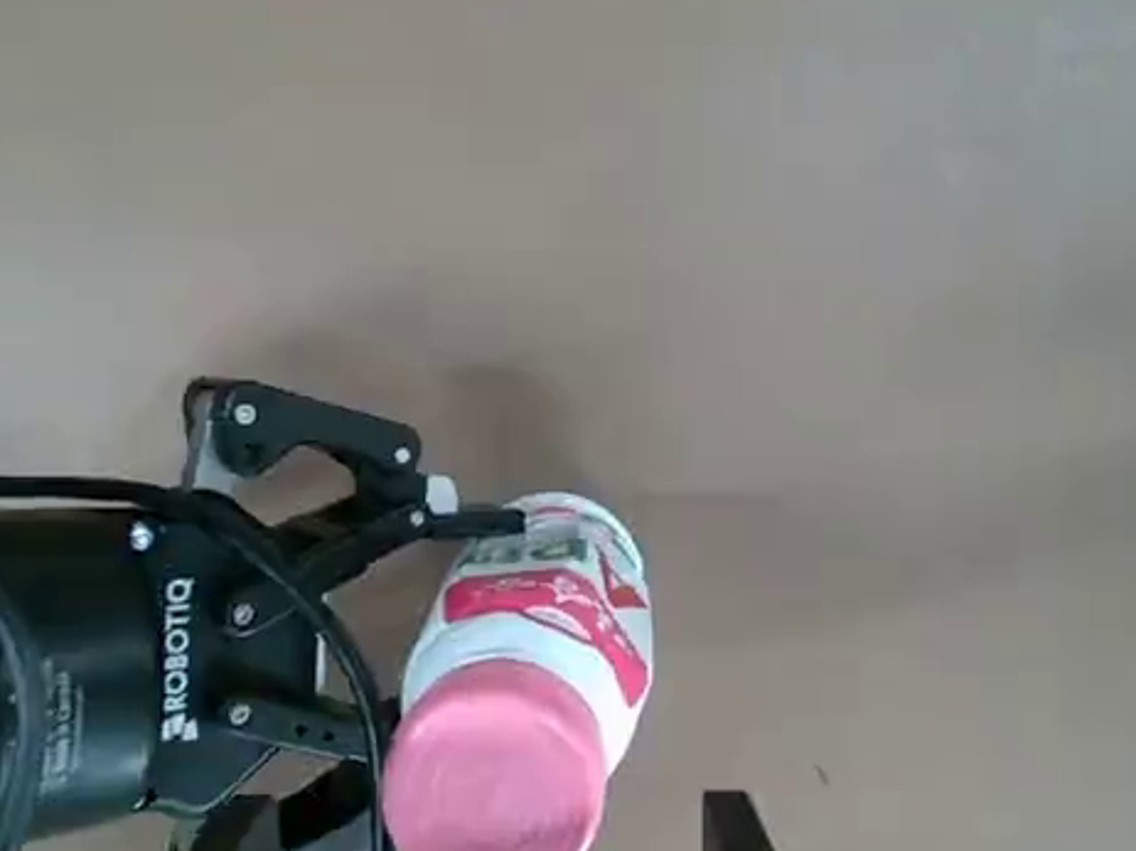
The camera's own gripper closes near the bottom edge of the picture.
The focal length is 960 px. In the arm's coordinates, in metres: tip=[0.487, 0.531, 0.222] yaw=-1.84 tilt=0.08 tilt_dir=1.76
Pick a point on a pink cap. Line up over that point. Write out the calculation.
Pink cap: pixel (493, 783)
Going straight down, the gripper lands at: (505, 784)
Offset right in the picture ≈ -0.002 m
Offset up in the picture ≈ 0.000 m
Picture right, in the arm's axes = (cos(yaw), sin(yaw)) = (cos(-1.84), sin(-1.84)) = (-0.266, -0.964)
Picture up, in the arm's axes = (-sin(yaw), cos(yaw)) = (0.964, -0.266)
Move = offset right × picture right + offset up × picture up = -0.002 × (-0.266, -0.964) + 0.000 × (0.964, -0.266) = (0.001, 0.002) m
Target = tip + move = (0.487, 0.531) + (0.001, 0.002) = (0.488, 0.533) m
Length of the move = √(0.001² + 0.002²) = 0.002 m
Lined up before moving (within 0.02 m)? 0.002 < 0.02, so yes
